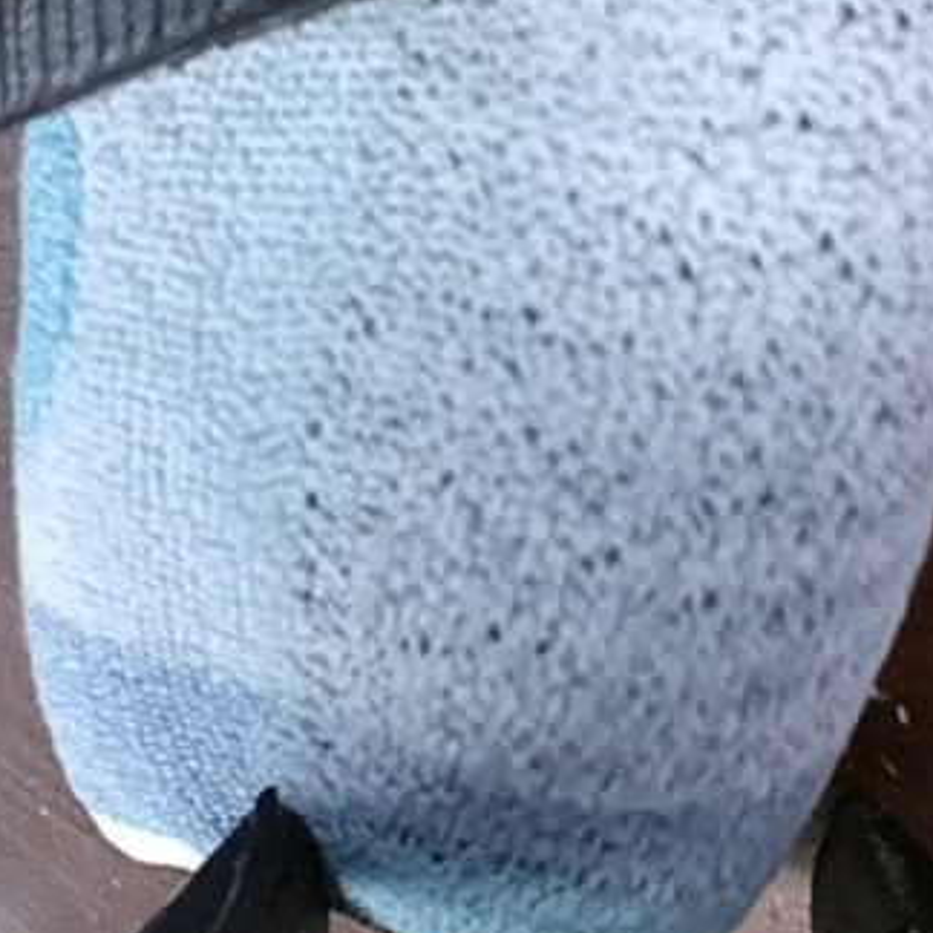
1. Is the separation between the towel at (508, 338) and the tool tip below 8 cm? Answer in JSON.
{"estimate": true}
